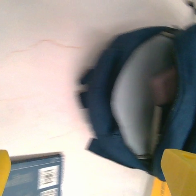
Determine if the end effector, advanced 6.4cm along its pointing direction, would still be short of the blue booklet at <36, 175>. Return a boolean.

True

Determine if the end effector, advanced 30cm along its pointing direction, would still be short of the student bag at <136, 106>. Return a boolean.

False

Which direction, left or right, aligns the end effector with the blue booklet at <36, 175>?

left

For alignment with the blue booklet at <36, 175>, how much vertical motion in the tool frame does the gripper need in centimeters? Use signs: + is down.

+15.4

